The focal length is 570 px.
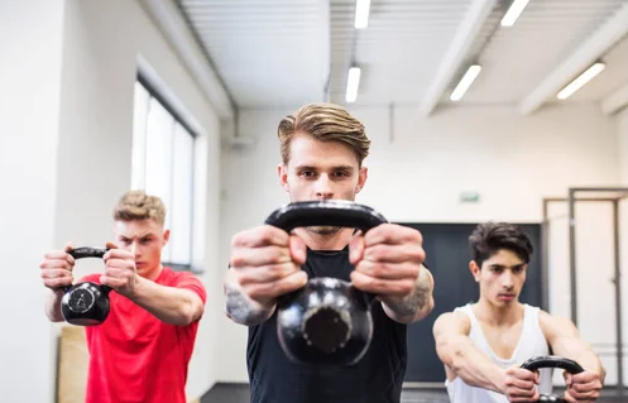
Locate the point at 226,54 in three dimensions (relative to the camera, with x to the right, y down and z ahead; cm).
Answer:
(-96, -161, 629)

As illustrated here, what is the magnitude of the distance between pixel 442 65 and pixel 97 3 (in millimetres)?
3915

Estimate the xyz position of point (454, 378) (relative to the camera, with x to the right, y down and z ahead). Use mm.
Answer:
(535, 675, 2143)

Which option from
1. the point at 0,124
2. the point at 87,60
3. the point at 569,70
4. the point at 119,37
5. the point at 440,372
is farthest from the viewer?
the point at 440,372

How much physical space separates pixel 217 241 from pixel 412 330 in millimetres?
2872

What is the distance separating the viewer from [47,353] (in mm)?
2860

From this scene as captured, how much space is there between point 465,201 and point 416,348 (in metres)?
2.08

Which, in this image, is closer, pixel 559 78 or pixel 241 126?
pixel 559 78

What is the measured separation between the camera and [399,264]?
823 mm

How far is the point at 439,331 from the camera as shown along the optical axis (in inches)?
84.1

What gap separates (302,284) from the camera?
0.82 m

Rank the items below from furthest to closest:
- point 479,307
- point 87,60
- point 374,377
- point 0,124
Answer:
point 87,60, point 0,124, point 479,307, point 374,377

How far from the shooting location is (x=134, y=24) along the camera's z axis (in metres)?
4.50

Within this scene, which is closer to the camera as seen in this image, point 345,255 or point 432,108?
point 345,255

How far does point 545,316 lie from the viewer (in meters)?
2.19

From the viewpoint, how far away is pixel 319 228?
1197 mm

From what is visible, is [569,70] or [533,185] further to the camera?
[533,185]

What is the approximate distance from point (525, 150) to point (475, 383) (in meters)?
6.57

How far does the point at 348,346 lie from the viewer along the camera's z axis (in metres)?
0.79

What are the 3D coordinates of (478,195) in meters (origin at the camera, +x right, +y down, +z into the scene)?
(2.24, -0.09, 7.72)

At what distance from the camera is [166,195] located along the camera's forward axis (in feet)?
19.6

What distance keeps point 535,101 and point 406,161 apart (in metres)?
1.82

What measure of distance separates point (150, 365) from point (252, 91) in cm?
585
